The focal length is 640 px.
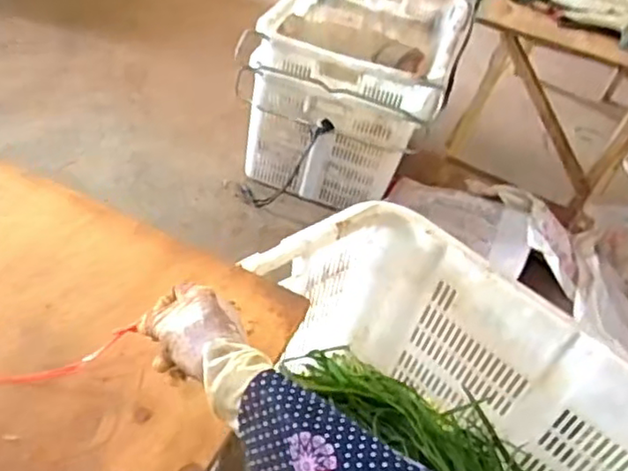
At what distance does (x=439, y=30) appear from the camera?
2062 millimetres

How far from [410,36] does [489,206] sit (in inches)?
26.23

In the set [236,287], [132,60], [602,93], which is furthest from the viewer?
[602,93]

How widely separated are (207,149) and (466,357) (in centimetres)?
132.5

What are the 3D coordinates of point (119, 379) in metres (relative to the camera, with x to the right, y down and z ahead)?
(-0.168, 0.124, 0.527)

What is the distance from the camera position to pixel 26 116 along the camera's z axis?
6.249 feet

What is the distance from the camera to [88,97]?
205.7cm

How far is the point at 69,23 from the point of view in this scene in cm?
248.1

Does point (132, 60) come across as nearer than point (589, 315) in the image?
No

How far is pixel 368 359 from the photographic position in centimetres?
107.0

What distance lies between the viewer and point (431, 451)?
889mm

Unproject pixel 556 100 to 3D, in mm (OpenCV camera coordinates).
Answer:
(855, -480, 2518)

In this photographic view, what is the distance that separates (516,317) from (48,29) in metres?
2.170

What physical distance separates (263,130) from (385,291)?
874mm

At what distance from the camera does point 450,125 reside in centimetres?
195.4

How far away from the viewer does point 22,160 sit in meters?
1.723

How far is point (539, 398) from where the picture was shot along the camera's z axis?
2.916 feet

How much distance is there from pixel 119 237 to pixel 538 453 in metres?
0.646

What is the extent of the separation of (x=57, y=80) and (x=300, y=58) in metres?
0.992

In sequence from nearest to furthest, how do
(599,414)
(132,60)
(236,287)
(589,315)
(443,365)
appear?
(236,287), (599,414), (443,365), (589,315), (132,60)

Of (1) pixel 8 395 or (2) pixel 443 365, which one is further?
(2) pixel 443 365

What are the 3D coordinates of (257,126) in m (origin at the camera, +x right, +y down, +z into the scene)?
(-0.158, -0.292, 1.758)
